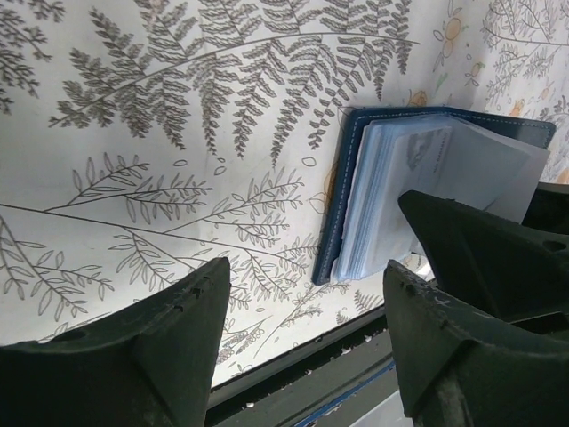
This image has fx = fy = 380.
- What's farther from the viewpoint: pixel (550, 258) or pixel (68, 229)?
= pixel (550, 258)
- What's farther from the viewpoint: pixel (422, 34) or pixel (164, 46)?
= pixel (422, 34)
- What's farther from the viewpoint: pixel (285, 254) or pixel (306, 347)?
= pixel (306, 347)
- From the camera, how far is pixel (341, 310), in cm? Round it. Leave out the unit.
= 26
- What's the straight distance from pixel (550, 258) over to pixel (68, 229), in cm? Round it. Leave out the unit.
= 19
